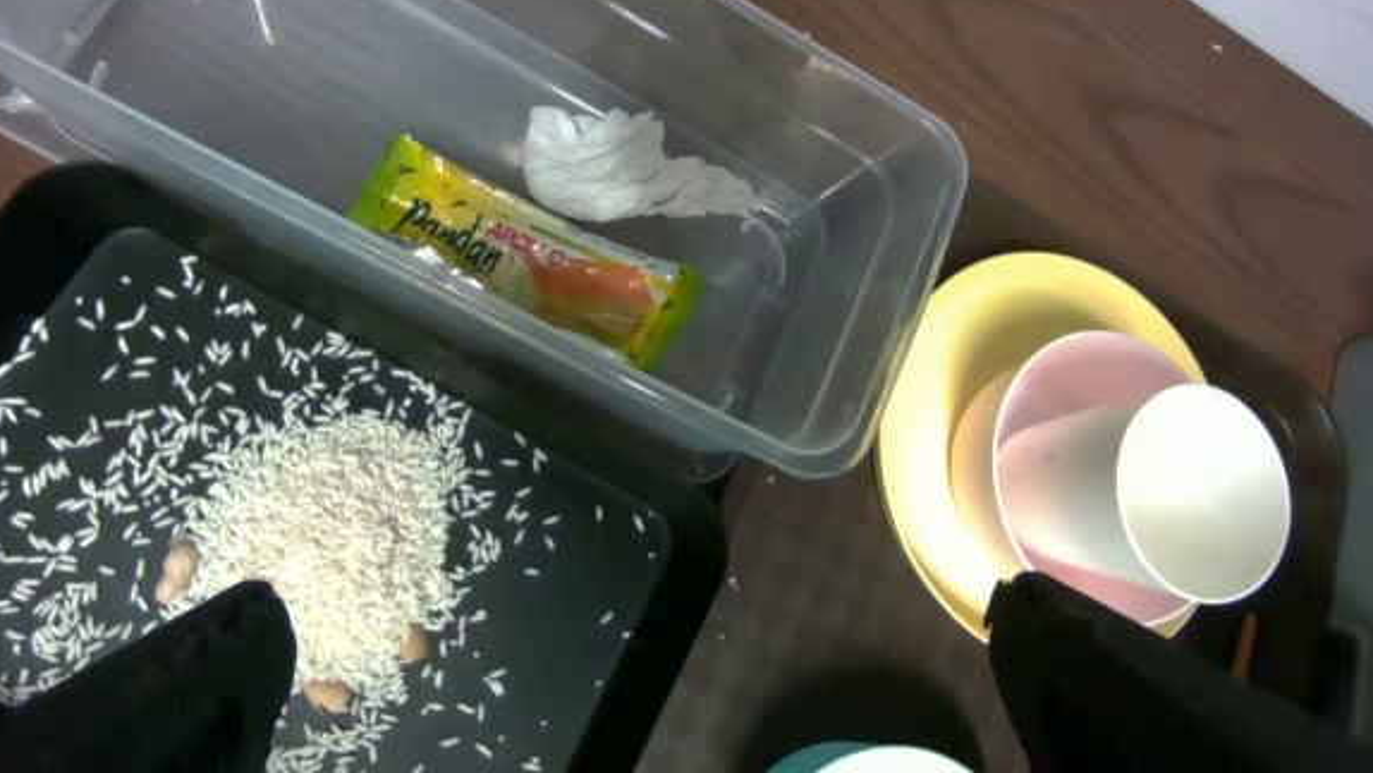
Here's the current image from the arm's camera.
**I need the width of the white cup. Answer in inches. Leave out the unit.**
2.6

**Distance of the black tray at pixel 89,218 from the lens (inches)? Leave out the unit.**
11.0

